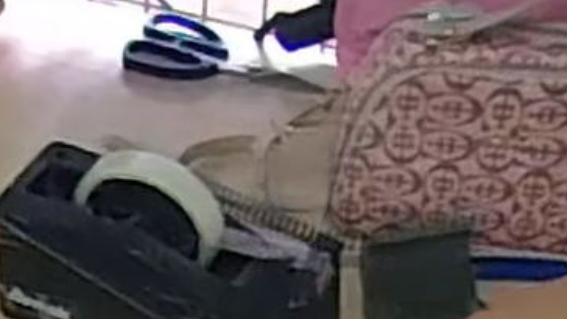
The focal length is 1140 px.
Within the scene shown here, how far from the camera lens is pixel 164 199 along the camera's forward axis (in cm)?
66.7

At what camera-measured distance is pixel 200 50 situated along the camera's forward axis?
1021 mm

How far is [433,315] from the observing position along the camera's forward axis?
0.75 metres

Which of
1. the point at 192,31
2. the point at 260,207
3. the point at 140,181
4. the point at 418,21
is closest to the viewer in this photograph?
the point at 140,181

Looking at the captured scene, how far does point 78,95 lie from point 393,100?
0.34 meters

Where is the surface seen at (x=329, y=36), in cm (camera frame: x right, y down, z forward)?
(4.1, -10.9, 101.8)

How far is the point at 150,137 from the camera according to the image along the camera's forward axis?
0.95 meters

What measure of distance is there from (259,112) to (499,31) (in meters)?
0.26

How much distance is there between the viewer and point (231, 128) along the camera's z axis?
3.138 ft

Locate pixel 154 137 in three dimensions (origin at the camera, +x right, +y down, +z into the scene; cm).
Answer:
(-10.7, -1.8, 95.1)

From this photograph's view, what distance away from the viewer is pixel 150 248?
2.181 ft

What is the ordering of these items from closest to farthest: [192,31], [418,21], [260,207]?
[418,21] → [260,207] → [192,31]

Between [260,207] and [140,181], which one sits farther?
[260,207]

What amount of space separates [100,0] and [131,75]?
155 mm

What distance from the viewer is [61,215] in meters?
0.68

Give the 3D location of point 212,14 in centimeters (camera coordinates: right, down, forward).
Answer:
(-6.9, -14.0, 111.2)

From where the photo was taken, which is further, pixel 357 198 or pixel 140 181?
pixel 357 198

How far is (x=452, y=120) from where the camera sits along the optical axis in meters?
0.74

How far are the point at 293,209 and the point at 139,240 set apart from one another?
0.21 meters

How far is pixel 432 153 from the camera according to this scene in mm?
758

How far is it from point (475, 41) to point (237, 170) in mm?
217

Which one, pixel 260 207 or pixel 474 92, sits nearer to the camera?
pixel 474 92

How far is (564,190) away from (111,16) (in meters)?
0.51
